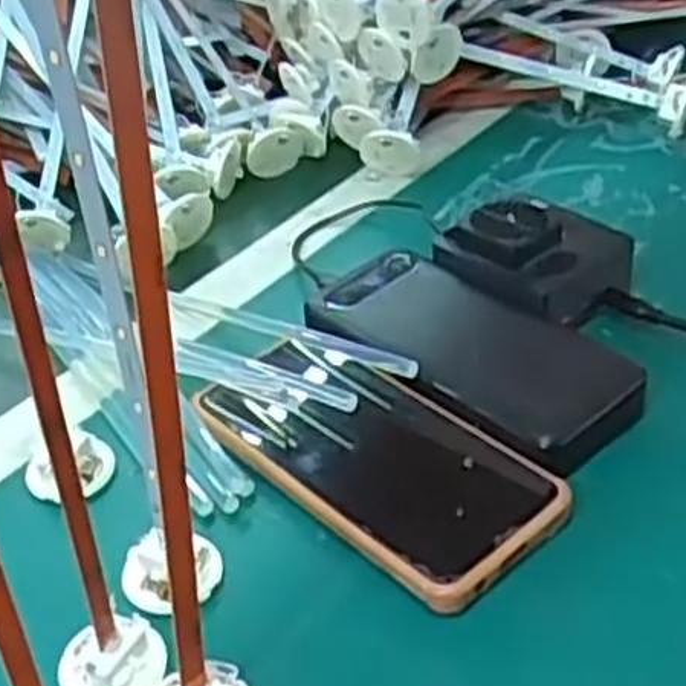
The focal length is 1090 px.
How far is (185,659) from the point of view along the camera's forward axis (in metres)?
0.368

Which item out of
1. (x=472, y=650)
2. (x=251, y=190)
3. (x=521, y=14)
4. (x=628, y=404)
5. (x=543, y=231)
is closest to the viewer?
(x=472, y=650)

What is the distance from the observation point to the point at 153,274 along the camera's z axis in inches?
11.26

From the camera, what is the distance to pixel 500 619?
41.1cm

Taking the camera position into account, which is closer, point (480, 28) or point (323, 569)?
point (323, 569)

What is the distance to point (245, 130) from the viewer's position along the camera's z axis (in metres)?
0.680

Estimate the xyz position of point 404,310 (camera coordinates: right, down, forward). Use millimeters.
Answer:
(29, -15, 523)

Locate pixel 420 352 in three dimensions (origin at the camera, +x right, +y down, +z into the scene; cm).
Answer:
(3.5, 0.4, 49.3)

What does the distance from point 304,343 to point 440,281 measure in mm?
79

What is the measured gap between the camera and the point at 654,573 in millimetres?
441

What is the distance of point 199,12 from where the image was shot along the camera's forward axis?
779mm

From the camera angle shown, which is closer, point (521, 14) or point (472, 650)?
point (472, 650)

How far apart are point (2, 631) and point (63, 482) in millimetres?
48

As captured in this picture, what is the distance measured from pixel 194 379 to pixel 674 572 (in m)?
0.219

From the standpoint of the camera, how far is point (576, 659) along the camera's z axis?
1.316ft

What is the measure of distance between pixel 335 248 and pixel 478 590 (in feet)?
0.787

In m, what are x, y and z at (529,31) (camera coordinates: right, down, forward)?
(0.127, -0.213, 0.743)

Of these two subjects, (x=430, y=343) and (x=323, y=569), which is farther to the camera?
(x=430, y=343)

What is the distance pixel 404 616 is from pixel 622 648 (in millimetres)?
79

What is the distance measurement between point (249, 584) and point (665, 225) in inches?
12.88

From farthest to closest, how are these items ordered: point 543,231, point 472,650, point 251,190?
1. point 251,190
2. point 543,231
3. point 472,650

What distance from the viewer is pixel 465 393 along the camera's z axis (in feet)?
1.571

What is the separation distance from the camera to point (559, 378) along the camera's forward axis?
0.482 meters
